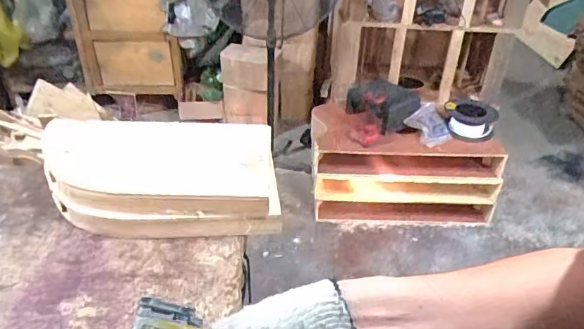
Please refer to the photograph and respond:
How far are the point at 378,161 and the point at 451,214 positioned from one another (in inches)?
15.90

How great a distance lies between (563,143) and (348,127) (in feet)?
3.853

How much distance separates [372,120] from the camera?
1804 mm

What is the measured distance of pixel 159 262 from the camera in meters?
0.807

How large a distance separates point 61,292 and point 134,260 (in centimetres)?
12.1

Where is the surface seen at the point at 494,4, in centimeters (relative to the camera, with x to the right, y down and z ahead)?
(85.9, -67.9, 196.8)

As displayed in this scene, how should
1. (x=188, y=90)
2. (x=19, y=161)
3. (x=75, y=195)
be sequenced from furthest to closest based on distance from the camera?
(x=188, y=90)
(x=19, y=161)
(x=75, y=195)

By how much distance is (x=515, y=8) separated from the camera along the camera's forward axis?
71.49 inches

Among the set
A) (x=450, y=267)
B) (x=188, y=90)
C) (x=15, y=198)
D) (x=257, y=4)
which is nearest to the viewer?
(x=15, y=198)

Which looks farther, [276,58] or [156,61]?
[156,61]

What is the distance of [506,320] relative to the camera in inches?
14.40

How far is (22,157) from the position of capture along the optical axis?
1.612 m

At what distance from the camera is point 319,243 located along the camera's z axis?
6.264 feet

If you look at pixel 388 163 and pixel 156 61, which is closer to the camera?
pixel 388 163

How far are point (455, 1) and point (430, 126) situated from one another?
0.547 metres

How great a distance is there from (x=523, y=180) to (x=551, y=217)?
0.237 meters

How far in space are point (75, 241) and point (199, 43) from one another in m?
1.986

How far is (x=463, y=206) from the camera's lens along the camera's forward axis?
6.419 feet

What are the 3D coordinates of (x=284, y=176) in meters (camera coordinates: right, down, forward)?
(-0.037, 0.062, 2.320)

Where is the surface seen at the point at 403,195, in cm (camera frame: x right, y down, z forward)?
(46.5, 13.1, 193.8)

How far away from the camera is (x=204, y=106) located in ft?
8.257

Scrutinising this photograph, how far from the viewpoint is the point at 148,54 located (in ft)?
8.925

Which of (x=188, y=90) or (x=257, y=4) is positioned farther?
(x=188, y=90)
